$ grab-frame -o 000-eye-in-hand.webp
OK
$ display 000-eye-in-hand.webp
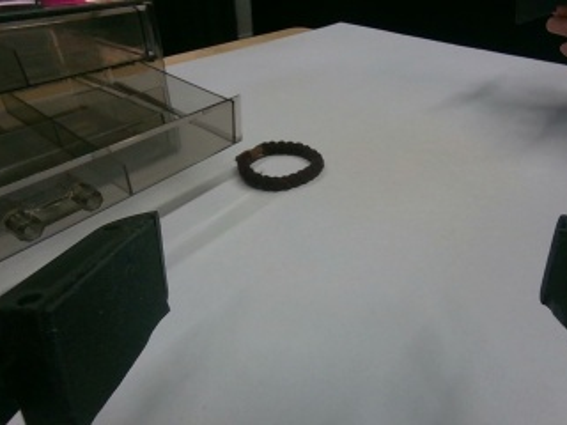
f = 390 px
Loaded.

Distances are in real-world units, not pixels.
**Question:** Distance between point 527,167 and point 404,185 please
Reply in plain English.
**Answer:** ~10.8 centimetres

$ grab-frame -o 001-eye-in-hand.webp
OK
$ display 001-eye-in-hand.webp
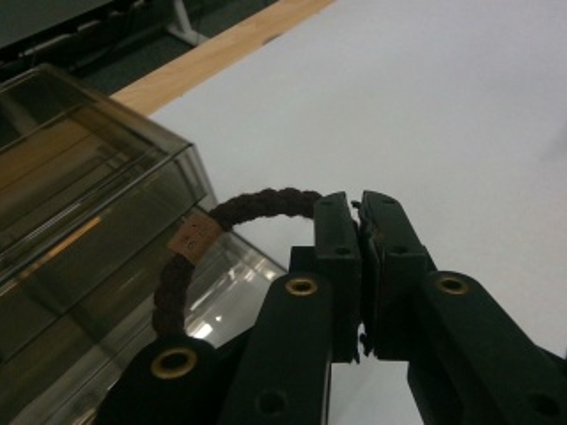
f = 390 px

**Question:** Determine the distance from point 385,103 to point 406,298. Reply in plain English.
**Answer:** Looks like 28.8 centimetres.

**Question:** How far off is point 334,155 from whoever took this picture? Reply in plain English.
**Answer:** 30.1 centimetres or so.

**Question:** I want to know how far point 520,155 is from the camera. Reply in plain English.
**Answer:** The depth is 27.4 centimetres.

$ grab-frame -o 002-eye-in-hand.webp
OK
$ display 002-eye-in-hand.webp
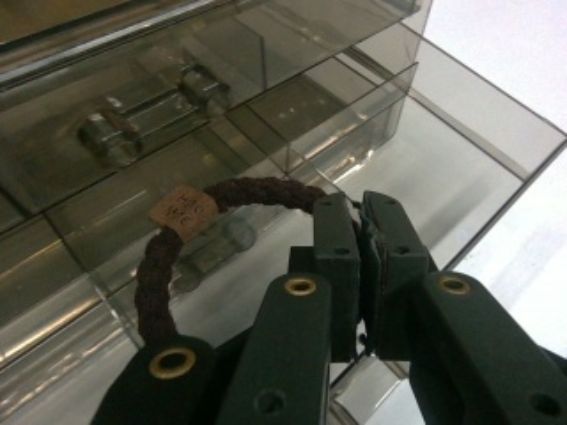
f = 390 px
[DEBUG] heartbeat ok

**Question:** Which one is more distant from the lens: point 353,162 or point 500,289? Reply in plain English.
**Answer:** Point 353,162 is deeper.

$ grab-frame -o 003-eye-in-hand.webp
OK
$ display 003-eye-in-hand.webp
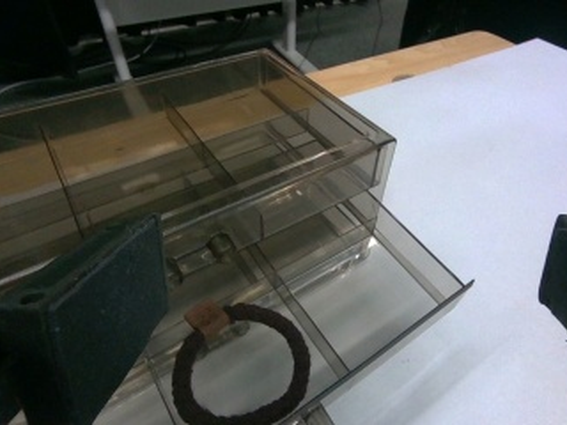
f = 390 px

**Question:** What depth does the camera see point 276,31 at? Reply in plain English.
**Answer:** Depth: 202.7 centimetres.

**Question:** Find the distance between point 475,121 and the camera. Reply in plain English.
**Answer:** Roughly 39.7 centimetres.

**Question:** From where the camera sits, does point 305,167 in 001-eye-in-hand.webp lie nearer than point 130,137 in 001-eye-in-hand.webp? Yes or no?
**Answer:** No.

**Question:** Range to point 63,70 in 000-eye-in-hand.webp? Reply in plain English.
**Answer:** Maybe 22.2 centimetres.

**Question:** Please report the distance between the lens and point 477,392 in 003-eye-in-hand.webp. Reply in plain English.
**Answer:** Roughly 21.0 centimetres from the viewpoint.

